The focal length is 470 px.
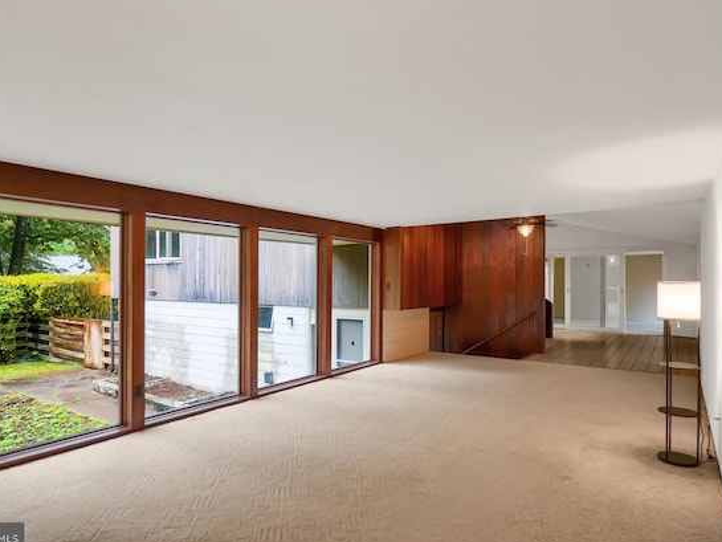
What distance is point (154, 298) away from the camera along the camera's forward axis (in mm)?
4636

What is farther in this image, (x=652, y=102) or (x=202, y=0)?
(x=652, y=102)

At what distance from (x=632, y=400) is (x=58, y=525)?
5582 millimetres

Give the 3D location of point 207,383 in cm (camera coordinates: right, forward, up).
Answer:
(-176, 533, -129)

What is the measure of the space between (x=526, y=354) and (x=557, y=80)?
24.9 ft

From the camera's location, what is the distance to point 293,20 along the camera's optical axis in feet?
5.33

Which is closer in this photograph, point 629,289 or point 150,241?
point 150,241

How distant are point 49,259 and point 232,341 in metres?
2.16

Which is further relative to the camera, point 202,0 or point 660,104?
point 660,104

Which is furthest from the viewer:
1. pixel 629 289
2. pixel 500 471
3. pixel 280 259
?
pixel 629 289

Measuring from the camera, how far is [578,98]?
2.32 metres

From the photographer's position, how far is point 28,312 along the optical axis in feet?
12.4

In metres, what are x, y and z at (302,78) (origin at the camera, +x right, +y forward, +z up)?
(-0.26, 2.09, 0.86)

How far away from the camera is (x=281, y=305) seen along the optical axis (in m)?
6.72

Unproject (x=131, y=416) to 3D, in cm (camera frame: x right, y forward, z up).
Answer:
(-211, 427, -134)

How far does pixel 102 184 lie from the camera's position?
407 cm

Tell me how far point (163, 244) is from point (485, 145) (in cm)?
356

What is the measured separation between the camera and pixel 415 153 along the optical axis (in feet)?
10.9

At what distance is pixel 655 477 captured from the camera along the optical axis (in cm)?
334

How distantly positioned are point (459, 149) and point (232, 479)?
2.80m

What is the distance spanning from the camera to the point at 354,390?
595 cm

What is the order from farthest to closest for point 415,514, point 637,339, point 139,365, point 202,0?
point 637,339 → point 139,365 → point 415,514 → point 202,0

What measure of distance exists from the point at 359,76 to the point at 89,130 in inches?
70.3
